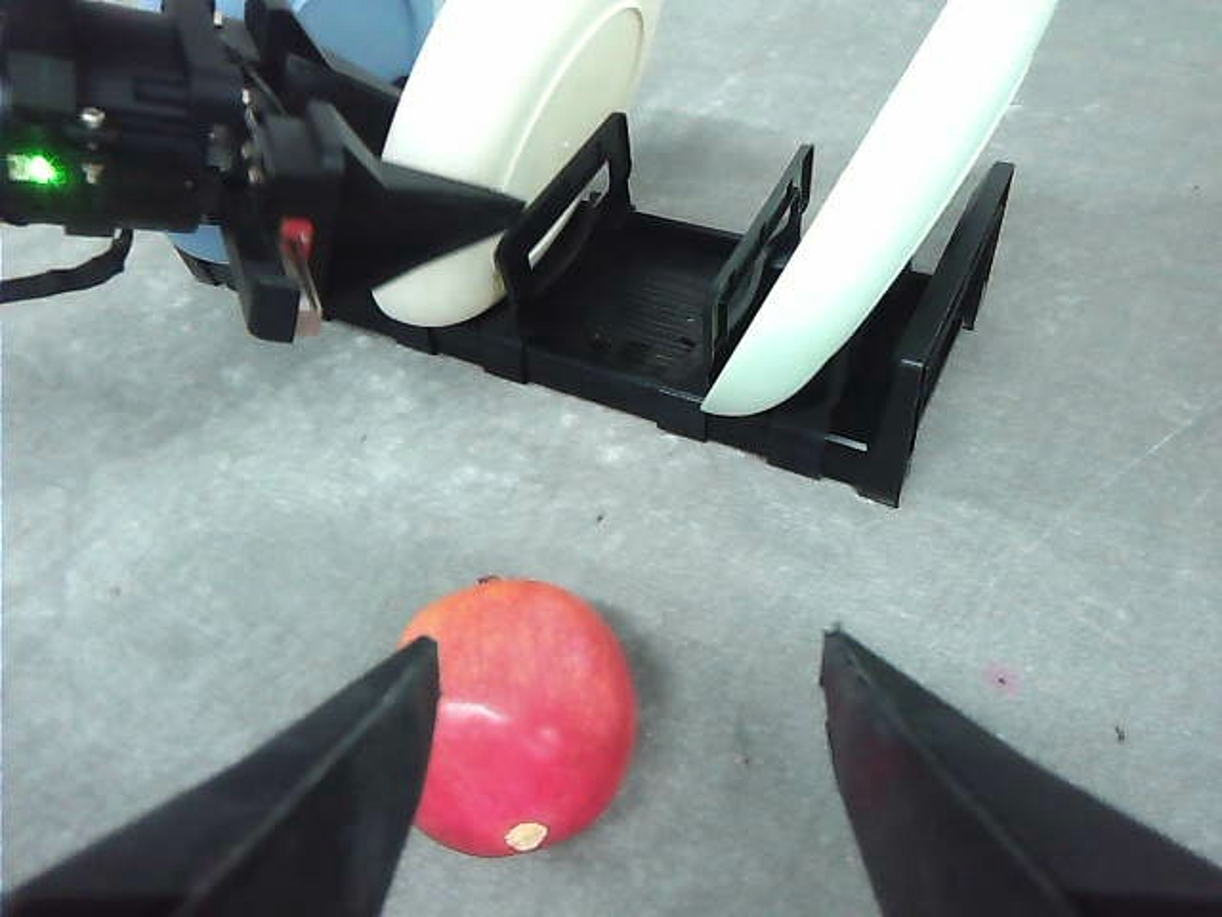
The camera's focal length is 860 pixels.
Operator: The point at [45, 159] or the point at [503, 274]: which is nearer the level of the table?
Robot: point at [503, 274]
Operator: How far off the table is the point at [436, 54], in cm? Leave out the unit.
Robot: 16.1
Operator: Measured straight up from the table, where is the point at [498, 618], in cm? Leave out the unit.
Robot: 6.7
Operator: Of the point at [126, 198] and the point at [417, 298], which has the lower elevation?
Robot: point at [417, 298]
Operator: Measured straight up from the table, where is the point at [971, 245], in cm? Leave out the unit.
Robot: 7.7
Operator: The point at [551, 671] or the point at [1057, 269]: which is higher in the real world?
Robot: point at [551, 671]
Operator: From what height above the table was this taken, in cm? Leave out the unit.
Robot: 29.0
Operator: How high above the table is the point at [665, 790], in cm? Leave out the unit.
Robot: 0.0
